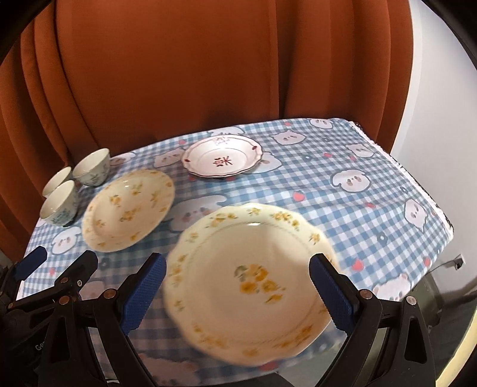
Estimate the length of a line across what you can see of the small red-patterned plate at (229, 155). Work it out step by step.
True size: about 17.5 cm
Edge pixels: (182, 160), (262, 152)
Size in the image = sqrt((262 - 182)^2 + (160 - 152)^2) = 80 px
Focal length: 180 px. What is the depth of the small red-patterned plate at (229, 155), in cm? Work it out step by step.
Depth = focal length * true size / size in the image = 180 * 17.5 / 80 = 39.4 cm
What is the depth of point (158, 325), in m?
0.184
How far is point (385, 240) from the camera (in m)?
0.246
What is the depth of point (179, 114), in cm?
48.6
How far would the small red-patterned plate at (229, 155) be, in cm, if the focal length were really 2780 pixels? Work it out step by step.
Depth = focal length * true size / size in the image = 2780 * 17.5 / 80 = 608.1 cm
